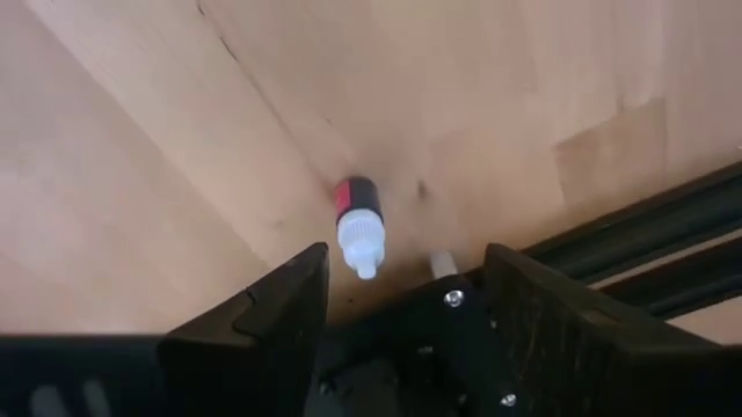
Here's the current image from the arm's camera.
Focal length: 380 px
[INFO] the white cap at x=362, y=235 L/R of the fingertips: left
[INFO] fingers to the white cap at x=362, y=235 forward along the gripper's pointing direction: 2.3 centimeters
